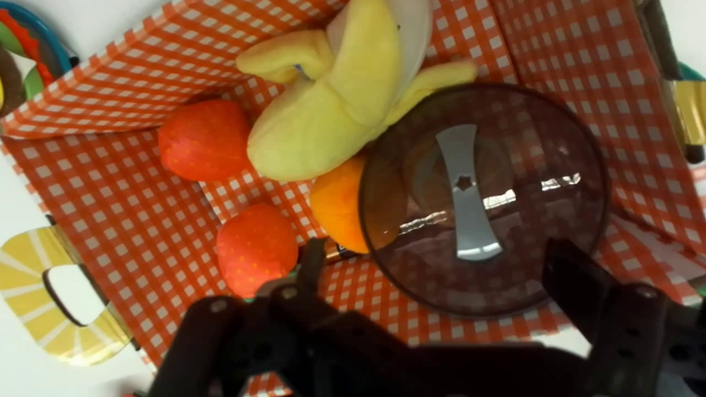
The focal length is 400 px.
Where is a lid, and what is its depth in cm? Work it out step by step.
Location: (483, 171)
Endpoints: (398, 287), (566, 109)
Apparent span = √((566 - 398)² + (287 - 109)²) = 245 px
True span ≈ 11.2 cm
Depth = focal length × true span / apparent span = 400 × 11.2 / 245 = 18.3 cm
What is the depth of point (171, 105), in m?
0.233
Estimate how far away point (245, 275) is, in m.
0.224
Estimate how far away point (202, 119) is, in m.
0.217
